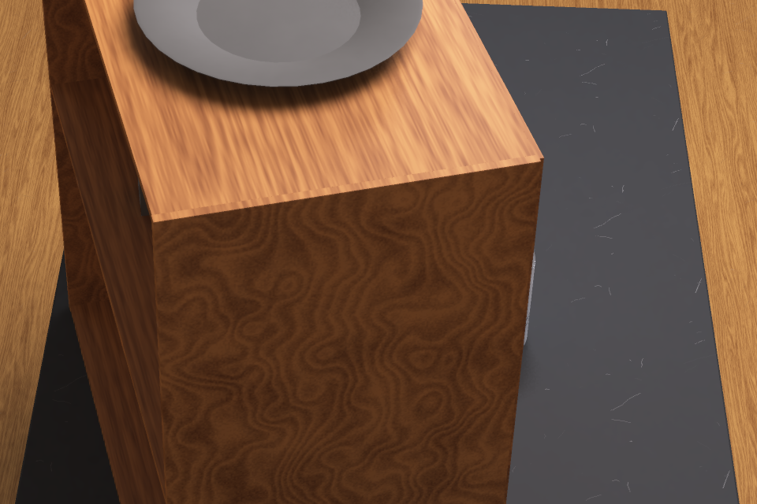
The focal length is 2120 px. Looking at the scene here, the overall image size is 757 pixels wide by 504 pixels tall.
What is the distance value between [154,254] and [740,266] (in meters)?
1.854

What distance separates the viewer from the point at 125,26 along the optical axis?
1501mm

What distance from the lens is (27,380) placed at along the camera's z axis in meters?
2.869

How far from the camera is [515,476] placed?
6.343 ft

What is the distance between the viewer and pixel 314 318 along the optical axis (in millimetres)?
1440

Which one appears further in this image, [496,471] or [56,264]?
[56,264]

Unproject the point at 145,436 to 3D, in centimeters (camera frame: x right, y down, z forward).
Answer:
(-21.4, 17.0, 194.5)

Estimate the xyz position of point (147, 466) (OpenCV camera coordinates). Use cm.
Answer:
(-20.9, 19.4, 191.7)

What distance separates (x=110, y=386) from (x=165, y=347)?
1.922 ft

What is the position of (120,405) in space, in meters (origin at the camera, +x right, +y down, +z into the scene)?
(-0.240, 0.143, 1.974)

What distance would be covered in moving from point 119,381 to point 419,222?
0.663m

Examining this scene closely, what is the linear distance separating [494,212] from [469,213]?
0.018 m

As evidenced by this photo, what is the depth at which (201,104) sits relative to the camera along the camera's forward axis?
1.437 metres

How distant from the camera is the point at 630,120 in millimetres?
2332

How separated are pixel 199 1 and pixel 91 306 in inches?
24.34

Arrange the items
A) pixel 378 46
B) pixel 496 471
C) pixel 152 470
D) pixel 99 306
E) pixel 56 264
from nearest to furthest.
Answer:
pixel 378 46 < pixel 496 471 < pixel 152 470 < pixel 99 306 < pixel 56 264

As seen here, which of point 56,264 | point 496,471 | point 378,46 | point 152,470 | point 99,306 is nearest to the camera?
point 378,46

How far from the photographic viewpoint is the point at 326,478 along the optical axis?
5.092ft

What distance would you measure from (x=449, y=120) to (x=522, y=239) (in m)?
0.096

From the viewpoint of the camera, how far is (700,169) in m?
3.255

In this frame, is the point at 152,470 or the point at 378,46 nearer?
the point at 378,46

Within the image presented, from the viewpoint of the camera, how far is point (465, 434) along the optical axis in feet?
5.127
